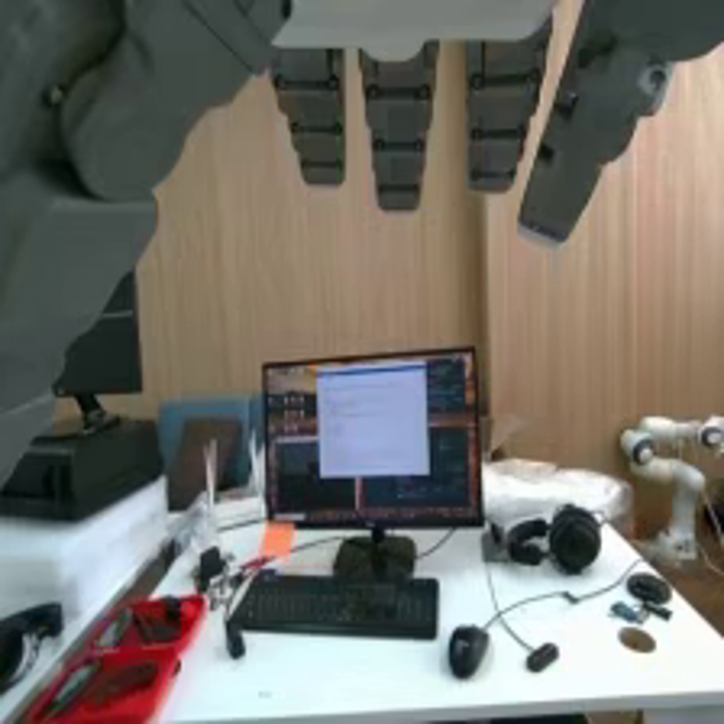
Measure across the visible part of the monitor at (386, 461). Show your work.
True span ≈ 52.7 cm
Edges: (265, 464), (479, 459)
Apparent span = √((479 - 265)² + (464 - 459)²) = 214 px
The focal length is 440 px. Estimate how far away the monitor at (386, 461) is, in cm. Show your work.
Depth = focal length × true span / apparent span = 440 × 52.7 / 214 = 108.4 cm
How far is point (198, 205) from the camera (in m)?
2.613
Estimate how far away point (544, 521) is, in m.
1.111
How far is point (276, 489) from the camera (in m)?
1.122
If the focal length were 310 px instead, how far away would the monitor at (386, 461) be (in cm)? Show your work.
Depth = focal length × true span / apparent span = 310 × 52.7 / 214 = 76.3 cm
